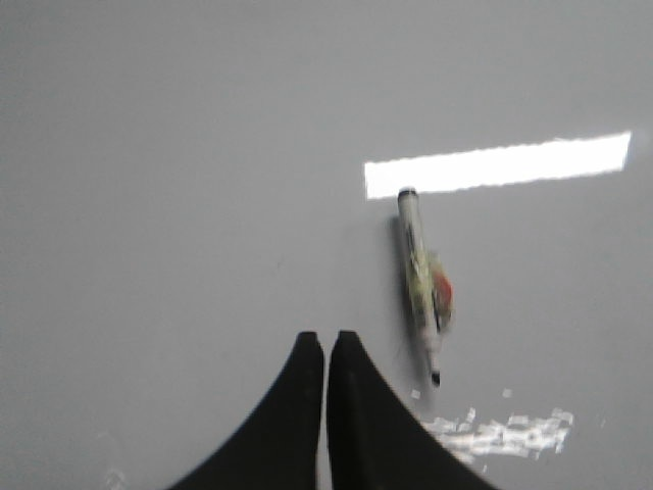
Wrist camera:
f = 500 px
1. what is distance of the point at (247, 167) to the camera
About 15.6 in
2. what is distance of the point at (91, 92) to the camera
About 16.9 in
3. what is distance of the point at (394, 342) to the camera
About 13.0 in
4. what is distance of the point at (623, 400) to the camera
About 12.2 in
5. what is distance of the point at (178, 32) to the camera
About 17.8 in
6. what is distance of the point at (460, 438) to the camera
About 11.9 in
